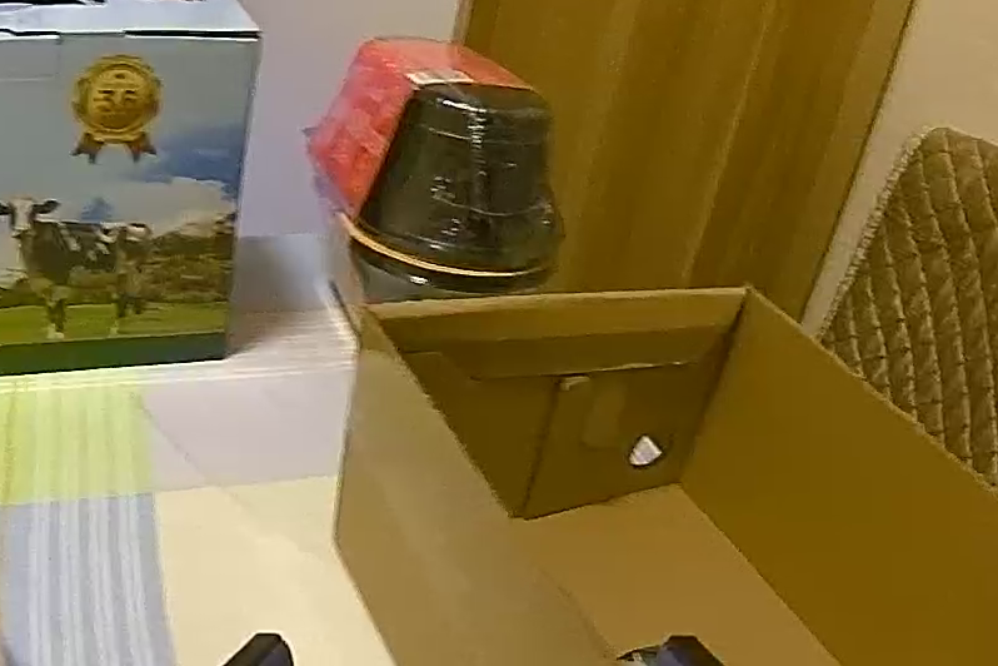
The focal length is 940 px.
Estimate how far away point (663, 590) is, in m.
0.47
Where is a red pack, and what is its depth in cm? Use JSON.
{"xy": [354, 135], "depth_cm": 53.9}
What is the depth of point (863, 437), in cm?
41.1
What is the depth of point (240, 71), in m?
0.45
